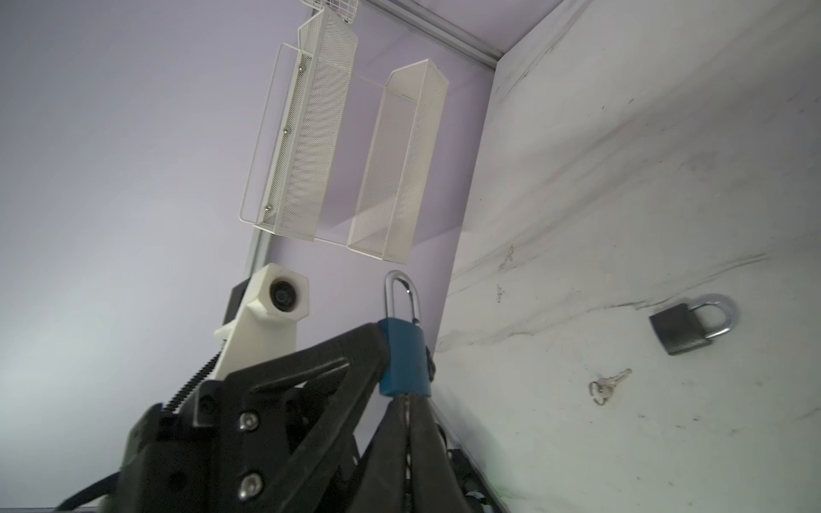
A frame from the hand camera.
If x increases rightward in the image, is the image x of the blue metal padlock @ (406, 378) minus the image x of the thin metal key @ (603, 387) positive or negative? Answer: Negative
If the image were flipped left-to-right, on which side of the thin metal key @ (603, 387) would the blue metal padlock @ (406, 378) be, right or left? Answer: Right
